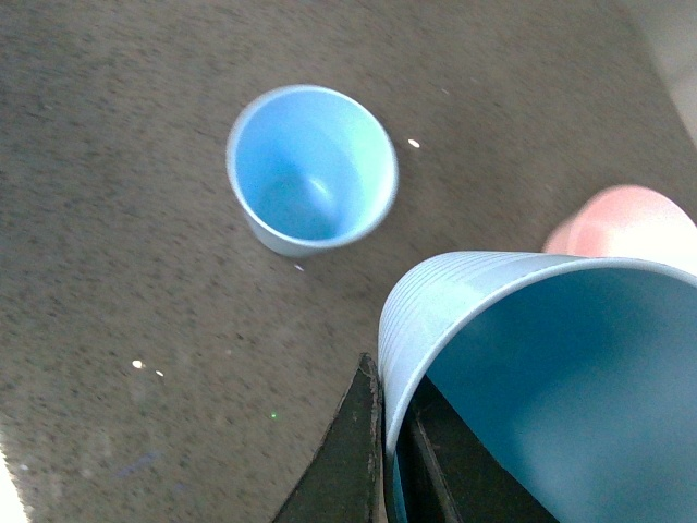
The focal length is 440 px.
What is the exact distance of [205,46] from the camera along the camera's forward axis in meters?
0.277

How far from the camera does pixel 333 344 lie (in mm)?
266

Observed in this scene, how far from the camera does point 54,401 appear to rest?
0.223 meters

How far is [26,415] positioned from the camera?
0.219 meters

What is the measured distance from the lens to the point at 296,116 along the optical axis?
0.688 feet

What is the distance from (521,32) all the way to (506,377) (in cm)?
31.8

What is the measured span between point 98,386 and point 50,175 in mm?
120

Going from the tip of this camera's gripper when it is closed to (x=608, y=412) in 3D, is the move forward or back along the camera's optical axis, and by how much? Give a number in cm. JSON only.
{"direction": "forward", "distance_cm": 2.3}

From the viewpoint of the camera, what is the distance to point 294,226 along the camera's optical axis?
269mm

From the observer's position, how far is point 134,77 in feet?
0.859

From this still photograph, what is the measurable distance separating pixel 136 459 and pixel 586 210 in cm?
31.0

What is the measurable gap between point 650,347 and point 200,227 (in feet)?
0.741

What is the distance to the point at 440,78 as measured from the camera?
321 mm

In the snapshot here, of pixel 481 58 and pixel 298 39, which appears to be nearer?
pixel 298 39

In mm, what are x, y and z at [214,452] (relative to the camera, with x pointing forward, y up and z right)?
(239, -103, -75)

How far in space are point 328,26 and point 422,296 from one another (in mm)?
265

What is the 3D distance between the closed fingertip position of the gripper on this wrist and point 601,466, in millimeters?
76

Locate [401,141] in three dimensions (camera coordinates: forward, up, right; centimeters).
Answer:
(30.3, 8.8, 3.7)

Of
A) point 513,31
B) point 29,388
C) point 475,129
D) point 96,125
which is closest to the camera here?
point 29,388

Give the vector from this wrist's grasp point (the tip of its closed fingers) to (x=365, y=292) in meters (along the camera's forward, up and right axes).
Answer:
(0.177, 0.006, 0.003)

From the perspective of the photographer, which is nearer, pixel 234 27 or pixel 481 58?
pixel 234 27

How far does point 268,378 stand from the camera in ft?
0.830

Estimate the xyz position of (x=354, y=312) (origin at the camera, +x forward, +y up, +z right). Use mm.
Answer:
(273, -29, 4)

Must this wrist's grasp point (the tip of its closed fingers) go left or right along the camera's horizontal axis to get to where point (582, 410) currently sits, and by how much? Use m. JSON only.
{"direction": "right", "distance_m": 0.063}

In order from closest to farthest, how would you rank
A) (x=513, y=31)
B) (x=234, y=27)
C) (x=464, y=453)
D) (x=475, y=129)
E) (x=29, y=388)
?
1. (x=464, y=453)
2. (x=29, y=388)
3. (x=234, y=27)
4. (x=475, y=129)
5. (x=513, y=31)

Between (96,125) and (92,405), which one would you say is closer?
(92,405)

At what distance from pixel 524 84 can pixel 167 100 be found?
26.6 centimetres
